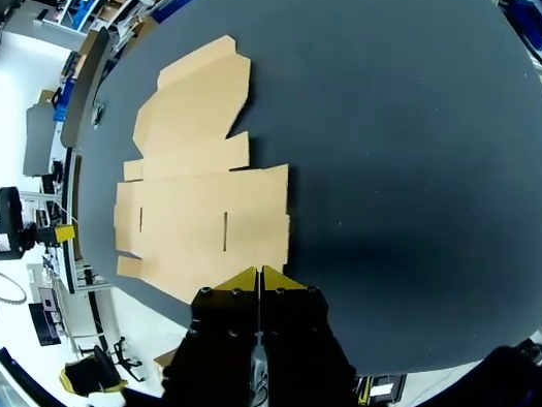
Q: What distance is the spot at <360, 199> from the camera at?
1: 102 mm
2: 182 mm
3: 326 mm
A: 2
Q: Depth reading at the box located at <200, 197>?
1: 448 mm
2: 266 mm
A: 2
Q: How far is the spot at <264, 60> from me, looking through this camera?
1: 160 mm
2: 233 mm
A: 2
